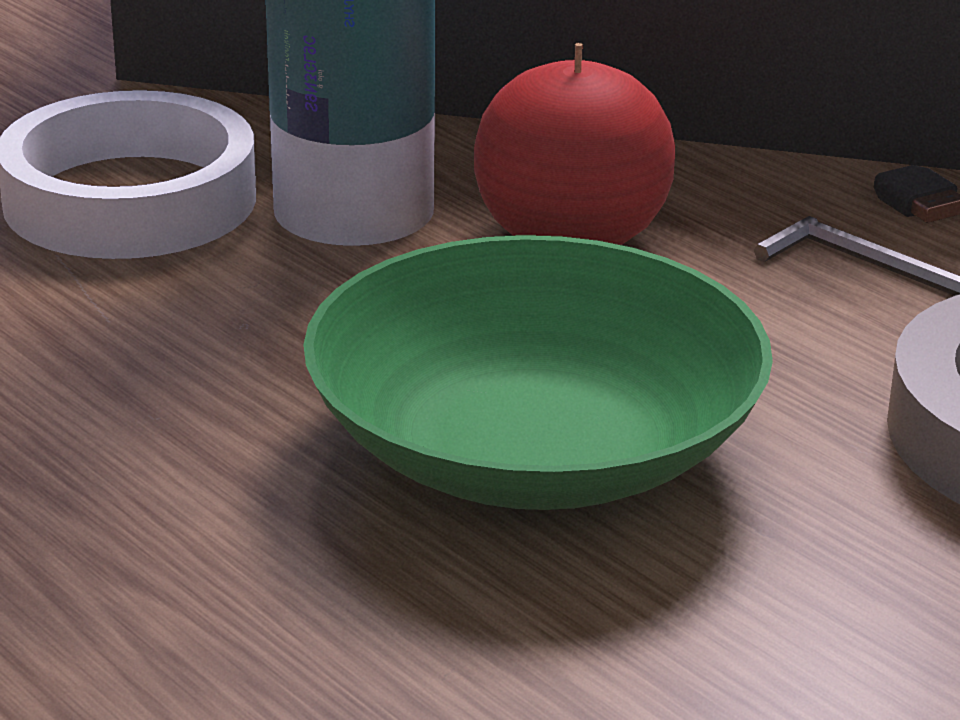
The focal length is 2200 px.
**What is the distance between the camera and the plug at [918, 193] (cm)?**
82.1 cm

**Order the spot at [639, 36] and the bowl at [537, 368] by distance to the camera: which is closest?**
the bowl at [537, 368]

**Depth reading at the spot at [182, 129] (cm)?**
85.0 cm

